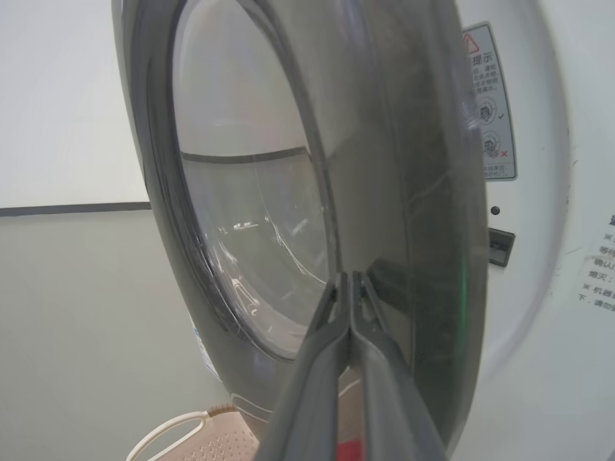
<question>how far the spot at (606, 370) from the spot at (501, 56)
[cm]</question>
<answer>13.3</answer>
<question>The spot at (612, 252) or the spot at (528, 221), which one's closer?</question>
<answer>spot at (612, 252)</answer>
<question>Q: distance between the spot at (586, 154) and the spot at (528, 221), in cm?</question>
<answer>3.3</answer>
<question>Is the spot at (145, 310) less than 40 cm out from the lens? Yes or no?</question>
<answer>no</answer>
<question>Report the point-to-point distance between the spot at (612, 252) and the spot at (145, 310). [cm]</question>
<answer>86.6</answer>
<question>In terms of depth, which comes first from the camera: the spot at (91, 440) or the spot at (586, 154)?</question>
<answer>spot at (586, 154)</answer>
